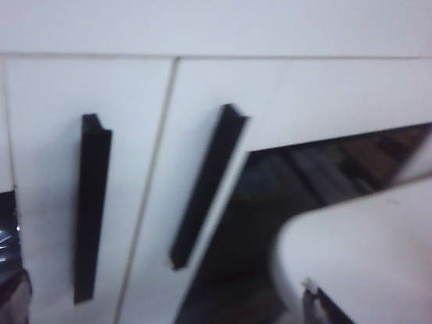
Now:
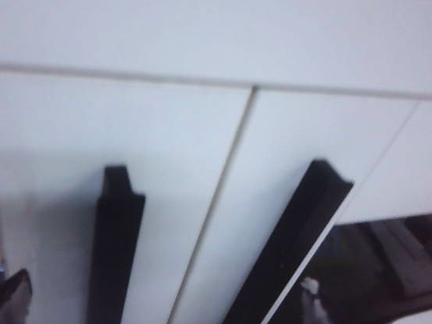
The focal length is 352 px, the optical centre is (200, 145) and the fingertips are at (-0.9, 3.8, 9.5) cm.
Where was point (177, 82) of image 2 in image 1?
[125, 57]
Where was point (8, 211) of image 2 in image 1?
[19, 150]
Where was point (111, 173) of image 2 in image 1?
[87, 118]
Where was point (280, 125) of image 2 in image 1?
[197, 82]
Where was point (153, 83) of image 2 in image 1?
[109, 59]
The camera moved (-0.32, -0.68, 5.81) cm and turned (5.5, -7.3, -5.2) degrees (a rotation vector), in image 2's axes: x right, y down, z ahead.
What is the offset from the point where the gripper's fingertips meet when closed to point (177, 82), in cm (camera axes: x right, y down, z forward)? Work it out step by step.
In image 1: (125, 57)
Lens distortion: small
With the camera's turn undone = (125, 57) rotated by (-5.5, 7.3, 5.2) degrees = (178, 89)
Parallax in y = 89 − 82 = 7 px, too small to triangulate
Depth by eye ≈ 9.1 cm
Right of the camera = (x − centre x) × depth / focal length = (177 − 200) × 9.1 / 352 = -0.6 cm
Down from the camera = (y − centre y) × depth / focal length = (82 − 145) × 9.1 / 352 = -1.6 cm
From the fingertips = (right, down, depth) − fingertips = (-0.6, -1.6, 9.1) − (-0.9, 3.8, 9.5) = (0.3, -5.4, -0.4) cm
Between the fingers? no
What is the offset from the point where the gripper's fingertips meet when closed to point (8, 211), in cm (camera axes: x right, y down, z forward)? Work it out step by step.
In image 1: (19, 150)
Lens distortion: small
With the camera's turn undone = (19, 150) rotated by (-5.5, 7.3, 5.2) degrees = (71, 169)
Parallax in x = 71 − 8 = 63 px
Pixels from centre = 71 − 200 = -129 px
Depth = (focal length × move right − pixels from centre × move ahead) / parallax = (352 × (-0.32) − (-129) × 5.81) / 63 = (-112.64 − (-749.49)) / 63 = 636.85 / 63 = 10.1 cm
Right of the camera = (x − centre x) × depth / focal length = (8 − 200) × 10.1 / 352 = -5.5 cm
Down from the camera = (y − centre y) × depth / focal length = (211 − 145) × 10.1 / 352 = 1.9 cm
From the fingertips = (right, down, depth) − fingertips = (-5.5, 1.9, 10.1) − (-0.9, 3.8, 9.5) = (-4.6, -1.9, 0.6) cm
Between the fingers? maybe
